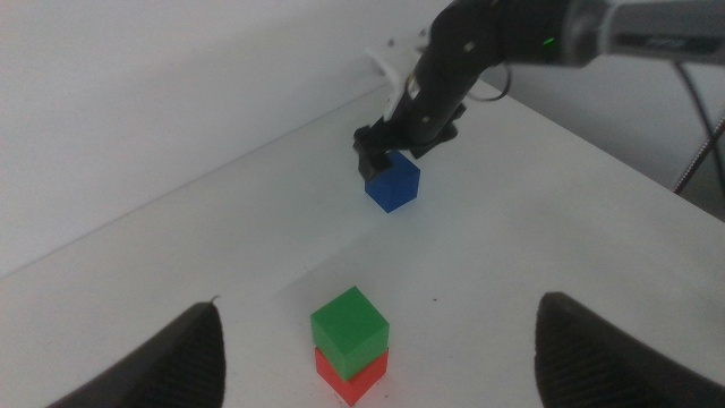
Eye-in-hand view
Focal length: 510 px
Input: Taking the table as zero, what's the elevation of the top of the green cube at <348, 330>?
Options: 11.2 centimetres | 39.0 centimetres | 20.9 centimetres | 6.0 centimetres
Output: 11.2 centimetres
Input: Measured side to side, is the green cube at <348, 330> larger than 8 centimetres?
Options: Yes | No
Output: No
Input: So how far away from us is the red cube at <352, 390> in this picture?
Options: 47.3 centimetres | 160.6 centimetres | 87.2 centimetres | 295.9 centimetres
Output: 47.3 centimetres
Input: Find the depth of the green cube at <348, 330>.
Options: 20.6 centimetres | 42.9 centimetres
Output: 42.9 centimetres
